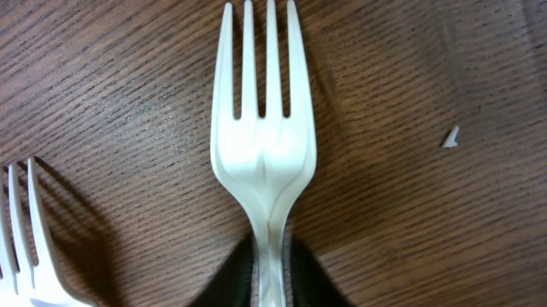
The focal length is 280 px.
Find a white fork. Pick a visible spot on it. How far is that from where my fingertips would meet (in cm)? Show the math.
Where the fingertips would meet: at (271, 252), depth: about 9.5 cm
White fork: at (262, 147), depth: about 7.8 cm
Forward = object depth - fingertip depth = 7.8 - 9.5 = -1.7 cm
Right of the fingertips: about -0.2 cm
Down from the fingertips: about -3.5 cm
Total distance = sqrt(forward^2 + right^2 + down^2) = sqrt((-1.7)^2 + (-0.2)^2 + (-3.5)^2) = 3.9 cm
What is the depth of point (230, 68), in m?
0.08
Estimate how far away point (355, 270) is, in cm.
9.8
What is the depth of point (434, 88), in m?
0.08
